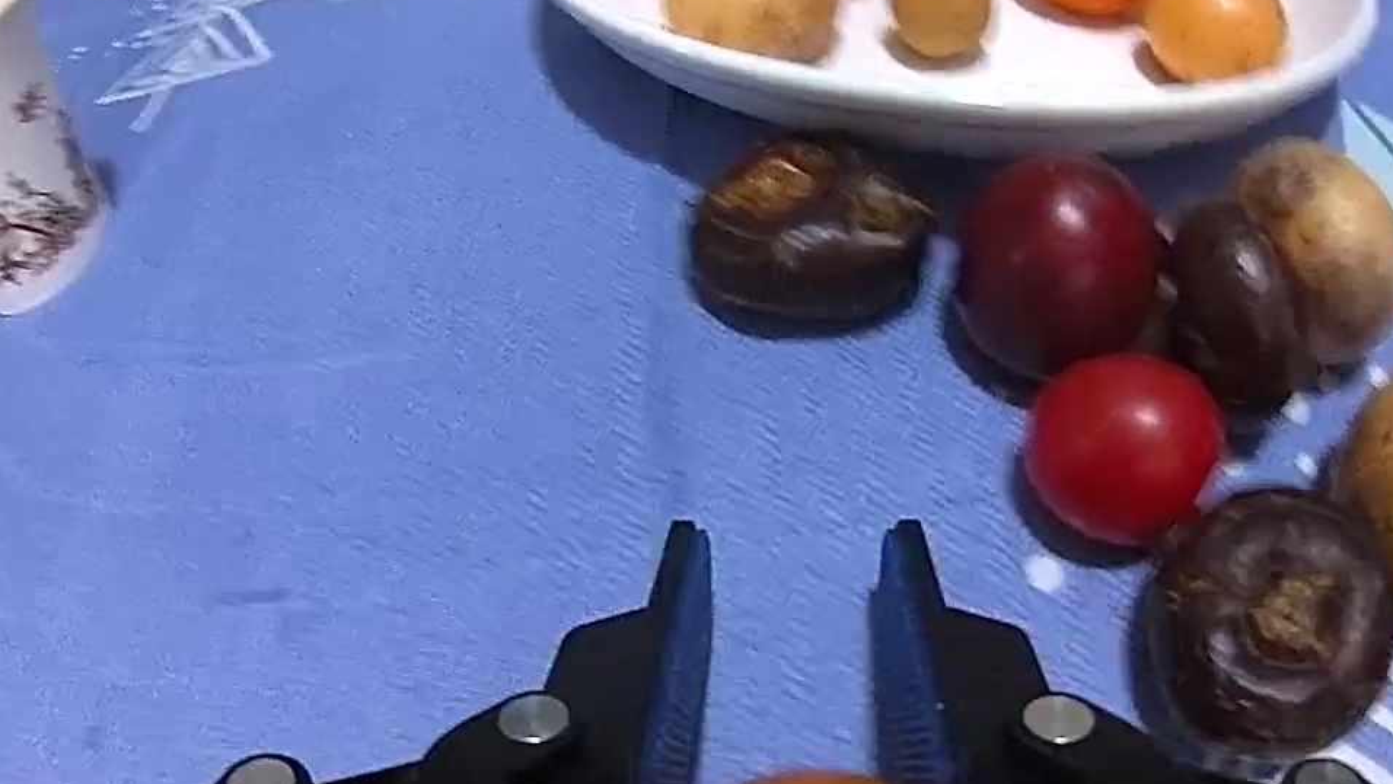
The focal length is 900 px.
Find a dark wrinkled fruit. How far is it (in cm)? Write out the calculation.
Location: (807, 235)
Opposite edges: (694, 212), (925, 253)
Size in the image = sqrt((925 - 694)^2 + (253 - 212)^2) = 235 px
Actual size ≈ 4.4 cm
Depth = focal length * actual size / size in the image = 900 * 4.4 / 235 = 16.9 cm
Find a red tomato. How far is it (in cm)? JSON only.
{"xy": [1124, 446], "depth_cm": 12.5}
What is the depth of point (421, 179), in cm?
21.1
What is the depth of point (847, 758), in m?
0.119
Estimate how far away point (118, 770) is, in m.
0.110
